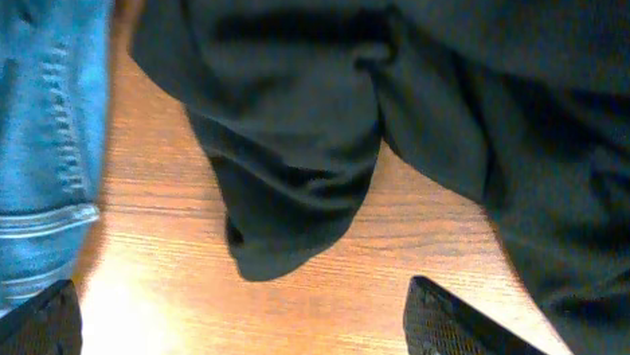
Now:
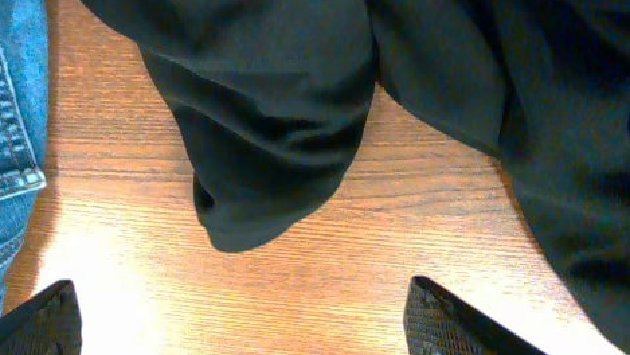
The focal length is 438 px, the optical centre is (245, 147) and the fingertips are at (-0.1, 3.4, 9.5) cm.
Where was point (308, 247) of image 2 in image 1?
[322, 280]
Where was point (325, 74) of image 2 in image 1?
[339, 135]
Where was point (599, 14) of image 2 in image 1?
[567, 88]
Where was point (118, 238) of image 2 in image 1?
[155, 267]
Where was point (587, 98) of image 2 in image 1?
[557, 160]
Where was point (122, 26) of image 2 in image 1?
[174, 90]
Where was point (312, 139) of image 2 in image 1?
[327, 187]
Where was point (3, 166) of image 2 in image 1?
[63, 200]
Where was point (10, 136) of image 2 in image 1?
[70, 175]
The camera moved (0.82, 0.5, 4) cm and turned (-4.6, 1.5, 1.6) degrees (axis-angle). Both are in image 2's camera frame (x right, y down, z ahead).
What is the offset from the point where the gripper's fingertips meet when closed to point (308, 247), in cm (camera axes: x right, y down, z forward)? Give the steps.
Same point in image 1: (322, 280)
Lens distortion: small
With the camera's turn undone = (322, 280) rotated by (4.6, -1.5, -1.6) degrees = (312, 240)
Disparity in y = 240 − 247 = -7 px, too small to triangulate
Depth by eye ≈ 23.1 cm
Right of the camera = (x − centre x) × depth ÷ focal length = (308 − 245) × 23.1 ÷ 438 = 3.3 cm
Down from the camera = (y − centre y) × depth ÷ focal length = (247 − 147) × 23.1 ÷ 438 = 5.3 cm
Offset = (right, down, depth) − fingertips = (3.3, 5.3, 23.1) − (-0.1, 3.4, 9.5) = (3.4, 1.9, 13.6) cm
Would closing now pinch that exact spot? no
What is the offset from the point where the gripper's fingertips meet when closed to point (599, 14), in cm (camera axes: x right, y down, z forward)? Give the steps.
Same point in image 1: (567, 88)
Lens distortion: small
With the camera's turn undone = (567, 88) rotated by (4.6, -1.5, -1.6) degrees = (552, 44)
Disparity in x = 552 − 599 = -47 px
Pixels from centre = 552 − 245 = 307 px
Depth = (focal length × move right − pixels from centre × move ahead) ÷ disparity = (438 × 0.82 − 307 × 4) ÷ (-47) = (359.16 − 1228) ÷ (-47) = -868.84 ÷ (-47) = 18.5 cm
Right of the camera ≈ 15.2 cm
Down from the camera ≈ -5.7 cm
Offset = (right, down, depth) − fingertips = (15.2, -5.7, 18.5) − (-0.1, 3.4, 9.5) = (15.3, -9.1, 9.0) cm
Would closing now pinch that exact spot? no
